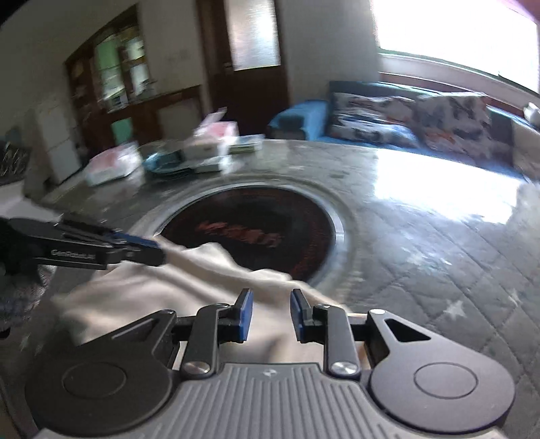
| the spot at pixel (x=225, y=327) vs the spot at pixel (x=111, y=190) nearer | the spot at pixel (x=225, y=327) |
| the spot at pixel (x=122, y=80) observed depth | 257 centimeters |
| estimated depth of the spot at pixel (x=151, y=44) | 203 centimeters |
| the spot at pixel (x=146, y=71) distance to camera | 228 centimeters |
